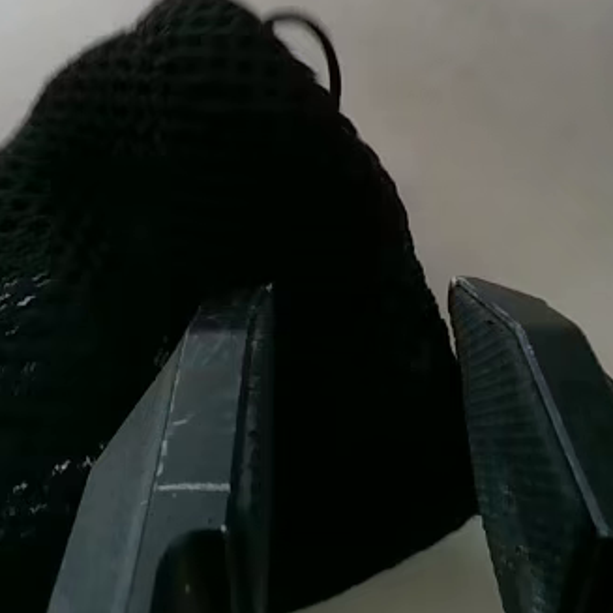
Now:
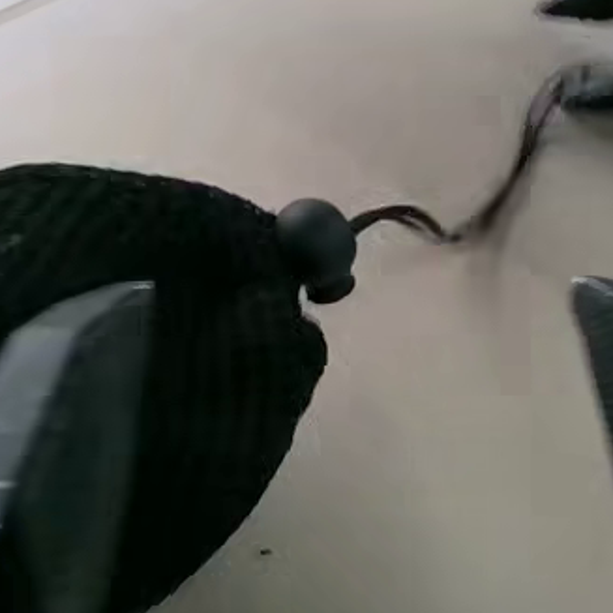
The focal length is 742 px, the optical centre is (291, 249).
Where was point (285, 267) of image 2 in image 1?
moved
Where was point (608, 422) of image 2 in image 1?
on the gripper
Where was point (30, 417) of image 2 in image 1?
on the gripper
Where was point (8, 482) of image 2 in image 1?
on the gripper
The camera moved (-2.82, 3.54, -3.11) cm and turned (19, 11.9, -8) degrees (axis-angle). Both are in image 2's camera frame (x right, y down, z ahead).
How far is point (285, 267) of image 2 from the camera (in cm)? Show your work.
In image 1: it moved, so can't triangulate
Depth: about 12.3 cm
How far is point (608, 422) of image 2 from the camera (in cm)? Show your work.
In image 1: it moves with the camera, so can't triangulate
Depth: about 9.4 cm
